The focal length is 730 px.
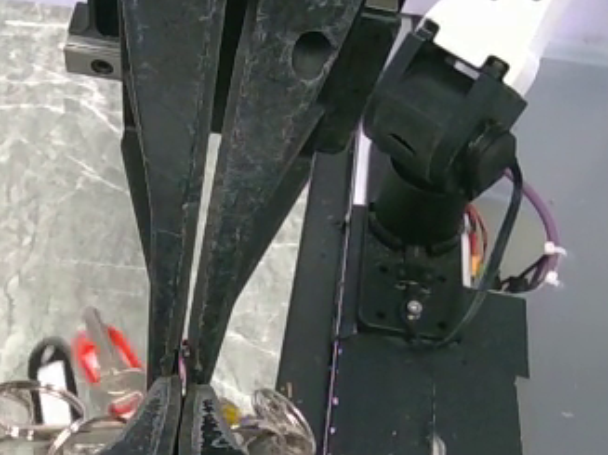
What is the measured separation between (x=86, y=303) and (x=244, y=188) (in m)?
0.364

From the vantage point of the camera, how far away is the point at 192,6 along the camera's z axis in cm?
13.2

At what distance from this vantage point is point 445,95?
1.435ft

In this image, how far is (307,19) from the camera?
13.4cm

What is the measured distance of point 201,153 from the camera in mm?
141

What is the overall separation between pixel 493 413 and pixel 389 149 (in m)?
0.175

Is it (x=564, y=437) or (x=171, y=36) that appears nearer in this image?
(x=171, y=36)

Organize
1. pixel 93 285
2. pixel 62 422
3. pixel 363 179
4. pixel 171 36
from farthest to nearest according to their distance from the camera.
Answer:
pixel 363 179 > pixel 93 285 > pixel 62 422 > pixel 171 36

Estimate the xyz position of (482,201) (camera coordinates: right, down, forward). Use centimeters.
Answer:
(13.6, -1.8, 58.9)

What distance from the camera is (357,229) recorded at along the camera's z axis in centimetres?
55.1

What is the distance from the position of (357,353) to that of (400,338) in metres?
0.031

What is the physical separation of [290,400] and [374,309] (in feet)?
0.285

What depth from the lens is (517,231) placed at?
0.565m

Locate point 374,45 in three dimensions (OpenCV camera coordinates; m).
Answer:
(0.015, -0.040, 0.171)

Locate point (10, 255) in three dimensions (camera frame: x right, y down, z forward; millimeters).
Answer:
(-207, 19, 496)

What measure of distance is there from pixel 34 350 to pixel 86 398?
51mm

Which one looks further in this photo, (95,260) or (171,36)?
(95,260)

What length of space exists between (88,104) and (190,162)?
51.2 cm

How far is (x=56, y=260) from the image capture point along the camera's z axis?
498mm

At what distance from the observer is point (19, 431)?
40.1 cm

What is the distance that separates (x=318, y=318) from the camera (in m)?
0.498

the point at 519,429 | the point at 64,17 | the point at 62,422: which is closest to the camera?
the point at 62,422

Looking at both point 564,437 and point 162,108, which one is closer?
point 162,108
